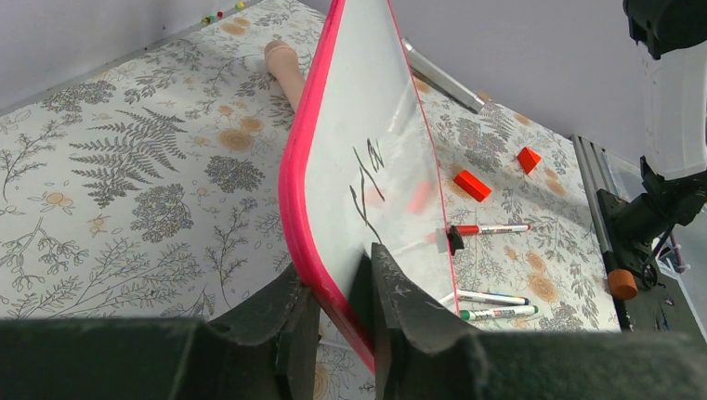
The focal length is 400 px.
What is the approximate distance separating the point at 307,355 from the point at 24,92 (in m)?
0.478

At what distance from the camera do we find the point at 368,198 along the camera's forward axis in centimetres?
17.0

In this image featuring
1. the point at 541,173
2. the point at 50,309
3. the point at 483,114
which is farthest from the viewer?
the point at 483,114

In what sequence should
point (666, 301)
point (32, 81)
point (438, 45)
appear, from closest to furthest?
point (32, 81) < point (666, 301) < point (438, 45)

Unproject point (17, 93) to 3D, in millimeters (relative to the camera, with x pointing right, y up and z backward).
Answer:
(-348, 110, -406)

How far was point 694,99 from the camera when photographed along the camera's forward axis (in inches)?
18.68

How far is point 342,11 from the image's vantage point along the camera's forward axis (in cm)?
20.0

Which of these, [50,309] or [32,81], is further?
[32,81]

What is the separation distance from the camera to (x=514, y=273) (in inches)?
19.24

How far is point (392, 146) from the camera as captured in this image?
0.236m

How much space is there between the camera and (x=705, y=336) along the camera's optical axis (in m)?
0.533

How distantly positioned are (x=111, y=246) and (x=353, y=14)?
0.877 ft

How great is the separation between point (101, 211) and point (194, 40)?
0.355m

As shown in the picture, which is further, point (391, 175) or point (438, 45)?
point (438, 45)

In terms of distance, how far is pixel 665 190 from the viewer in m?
0.566

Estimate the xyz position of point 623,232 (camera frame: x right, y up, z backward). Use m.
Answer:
(0.423, -0.051, -0.623)

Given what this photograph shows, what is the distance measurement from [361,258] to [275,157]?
1.180ft

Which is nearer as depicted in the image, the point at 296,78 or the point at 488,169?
the point at 296,78

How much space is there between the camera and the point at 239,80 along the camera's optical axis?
1.857 ft

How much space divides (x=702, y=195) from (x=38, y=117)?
81.5 centimetres

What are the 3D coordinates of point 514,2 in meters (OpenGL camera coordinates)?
(0.307, 0.378, -0.765)

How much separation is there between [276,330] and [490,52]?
0.877 meters

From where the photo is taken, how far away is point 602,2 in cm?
72.7
